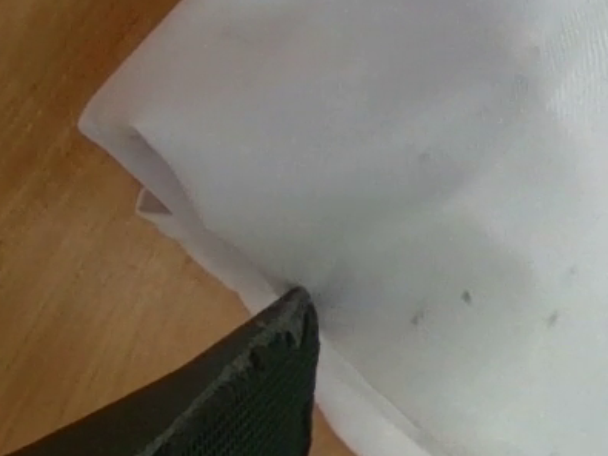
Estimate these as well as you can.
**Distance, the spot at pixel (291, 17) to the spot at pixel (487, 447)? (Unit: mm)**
83

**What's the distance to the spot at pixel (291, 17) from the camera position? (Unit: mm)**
150

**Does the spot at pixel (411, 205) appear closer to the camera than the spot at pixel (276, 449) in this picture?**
no

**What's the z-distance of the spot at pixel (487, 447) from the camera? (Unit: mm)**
177

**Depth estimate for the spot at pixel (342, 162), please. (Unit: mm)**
152

